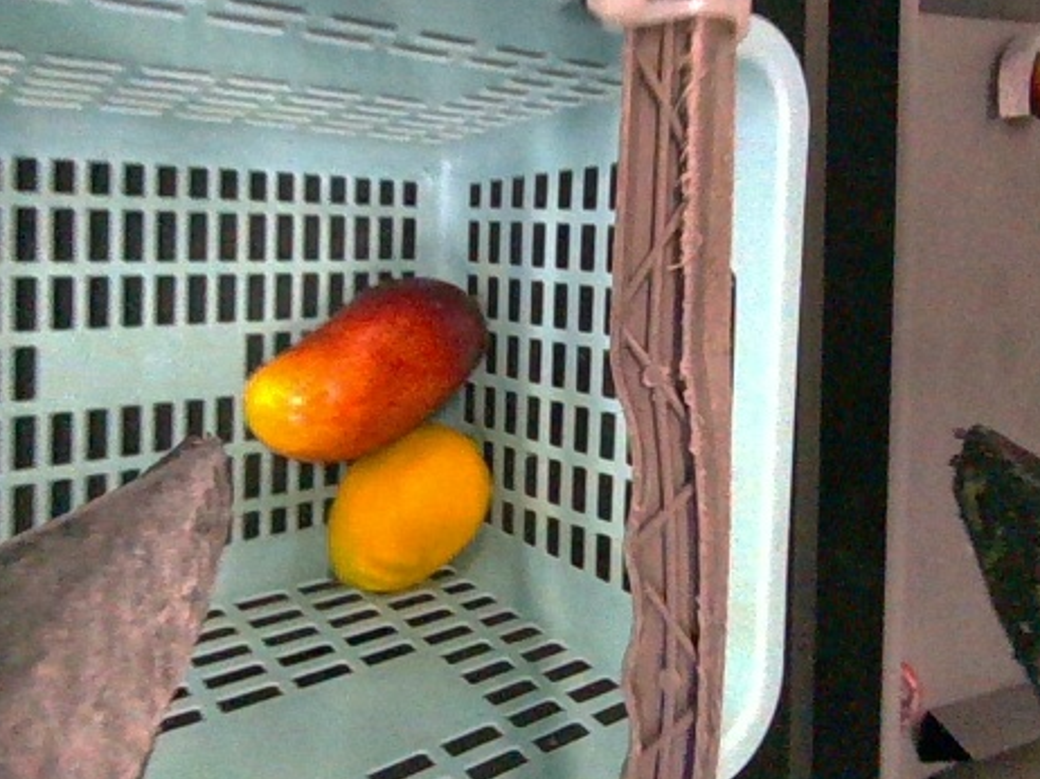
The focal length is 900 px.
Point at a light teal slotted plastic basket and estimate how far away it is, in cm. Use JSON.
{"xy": [106, 147], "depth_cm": 36.4}
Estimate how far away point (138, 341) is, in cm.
37.6
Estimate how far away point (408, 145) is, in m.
0.44
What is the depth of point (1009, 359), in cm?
91.2
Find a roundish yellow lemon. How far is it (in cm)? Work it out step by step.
Pixel: (413, 500)
Endpoints: (329, 551), (487, 469)
Size in the image = √((487 − 329)² + (551 − 469)²) = 178 px
Actual size ≈ 8.1 cm
Distance = focal length × actual size / size in the image = 900 × 8.1 / 178 = 41.0 cm
